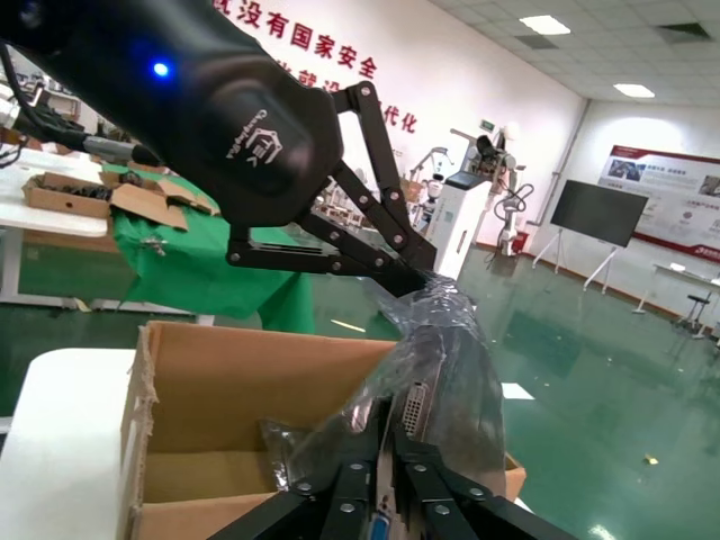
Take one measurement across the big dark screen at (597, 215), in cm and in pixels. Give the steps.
Real size ≈ 71.5 cm
Endpoints: (590, 237), (606, 188)
Size in the image = √((606 − 590)² + (237 − 188)²) = 52 px
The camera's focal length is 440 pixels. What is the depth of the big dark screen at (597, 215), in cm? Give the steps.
Distance from the camera = focal length × real size ÷ size in the image = 440 × 71.5 ÷ 52 = 605.0 cm
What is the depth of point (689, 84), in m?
5.58
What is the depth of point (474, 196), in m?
3.02
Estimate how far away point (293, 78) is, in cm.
20.4
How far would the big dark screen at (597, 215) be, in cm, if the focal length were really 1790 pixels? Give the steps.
Distance from the camera = focal length × real size ÷ size in the image = 1790 × 71.5 ÷ 52 = 2461.2 cm
